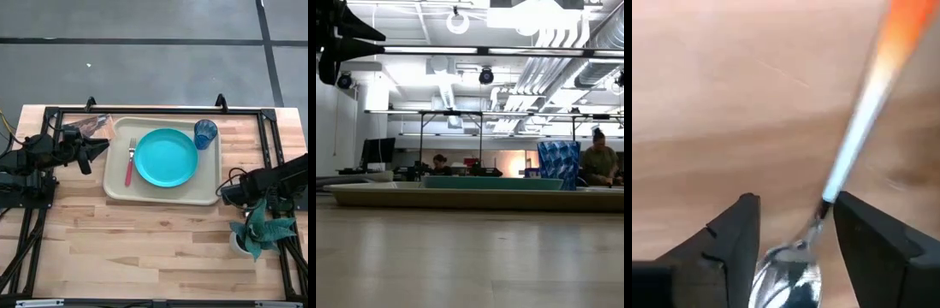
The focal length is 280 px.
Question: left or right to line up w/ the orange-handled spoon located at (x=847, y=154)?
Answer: Right, as far as I can tell.

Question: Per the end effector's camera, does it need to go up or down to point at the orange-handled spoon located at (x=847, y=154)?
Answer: Up from the camera's view.

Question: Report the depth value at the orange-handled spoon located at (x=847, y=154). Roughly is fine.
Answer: Approximately 4 in.

